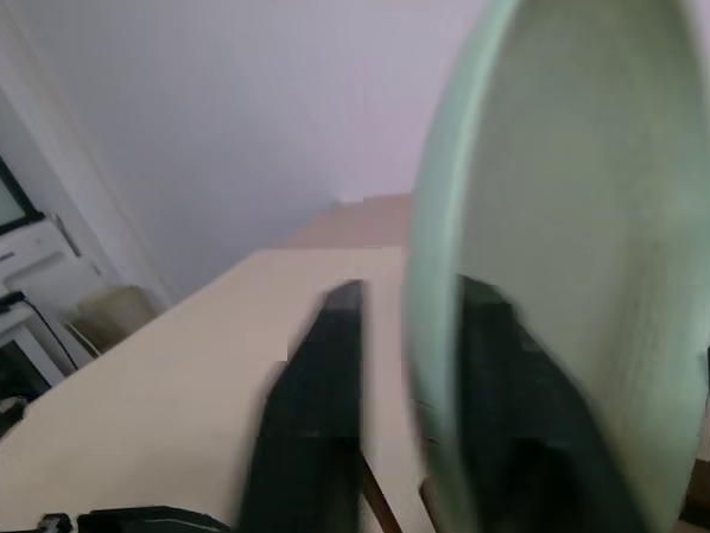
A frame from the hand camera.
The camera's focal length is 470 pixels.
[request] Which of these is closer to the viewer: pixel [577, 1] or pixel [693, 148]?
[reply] pixel [577, 1]
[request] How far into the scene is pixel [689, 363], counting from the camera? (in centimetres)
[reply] approx. 17.7 centimetres
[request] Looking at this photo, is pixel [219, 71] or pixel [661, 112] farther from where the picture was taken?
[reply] pixel [219, 71]
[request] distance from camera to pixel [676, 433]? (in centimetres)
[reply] approx. 16.7 centimetres
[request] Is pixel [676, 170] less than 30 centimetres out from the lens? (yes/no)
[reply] yes
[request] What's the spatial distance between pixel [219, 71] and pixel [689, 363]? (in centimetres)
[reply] approx. 89.2 centimetres
